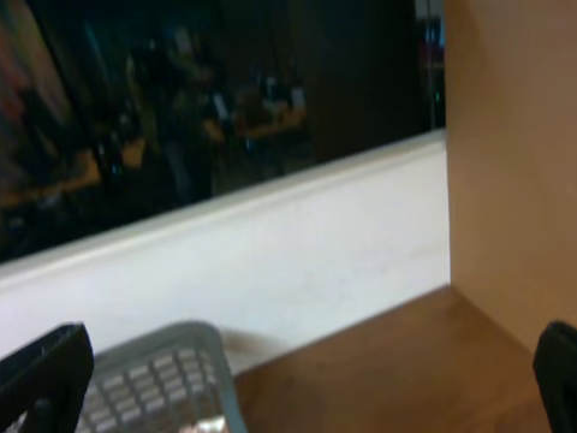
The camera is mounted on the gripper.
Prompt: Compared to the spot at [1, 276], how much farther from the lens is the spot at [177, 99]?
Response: ~133.2 cm

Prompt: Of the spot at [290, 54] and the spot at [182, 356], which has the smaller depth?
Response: the spot at [182, 356]

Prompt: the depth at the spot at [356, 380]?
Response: ~77.2 cm

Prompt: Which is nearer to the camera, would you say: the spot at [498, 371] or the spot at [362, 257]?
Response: the spot at [498, 371]

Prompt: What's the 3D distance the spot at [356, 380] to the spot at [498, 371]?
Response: ~27.3 cm

